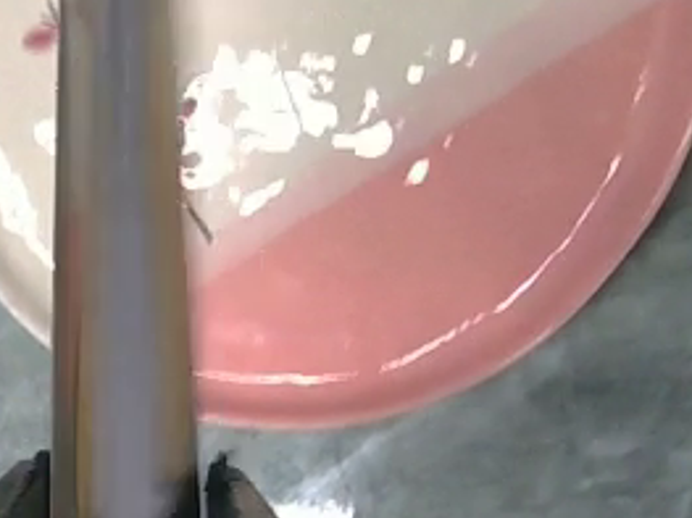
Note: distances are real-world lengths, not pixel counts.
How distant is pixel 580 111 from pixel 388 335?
72 mm

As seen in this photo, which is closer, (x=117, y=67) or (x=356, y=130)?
(x=117, y=67)

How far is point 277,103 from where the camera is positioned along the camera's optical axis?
0.275m

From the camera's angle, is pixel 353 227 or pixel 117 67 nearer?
pixel 117 67

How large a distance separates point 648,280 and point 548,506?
64 millimetres

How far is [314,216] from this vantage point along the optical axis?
0.276 m

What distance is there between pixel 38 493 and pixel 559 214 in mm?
174

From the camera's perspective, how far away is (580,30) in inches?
10.39

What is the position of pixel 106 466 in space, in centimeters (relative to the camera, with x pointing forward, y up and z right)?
(13.1, -2.7, -3.1)

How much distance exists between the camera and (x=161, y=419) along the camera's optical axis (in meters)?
0.134

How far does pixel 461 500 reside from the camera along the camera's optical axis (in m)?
0.284

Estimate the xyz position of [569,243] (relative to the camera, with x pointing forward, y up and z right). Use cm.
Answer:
(26.6, 0.3, 5.4)

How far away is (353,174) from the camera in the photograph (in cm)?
27.4

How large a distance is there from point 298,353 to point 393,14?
90mm

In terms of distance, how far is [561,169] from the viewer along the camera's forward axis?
0.266 meters

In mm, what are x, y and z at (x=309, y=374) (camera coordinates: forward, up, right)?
(278, -31, -10)

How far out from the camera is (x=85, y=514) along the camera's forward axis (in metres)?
0.129

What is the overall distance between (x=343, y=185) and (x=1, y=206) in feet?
0.318

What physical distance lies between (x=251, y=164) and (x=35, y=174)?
0.062 m

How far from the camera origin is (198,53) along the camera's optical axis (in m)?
0.277

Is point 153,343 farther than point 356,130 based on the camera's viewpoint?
No
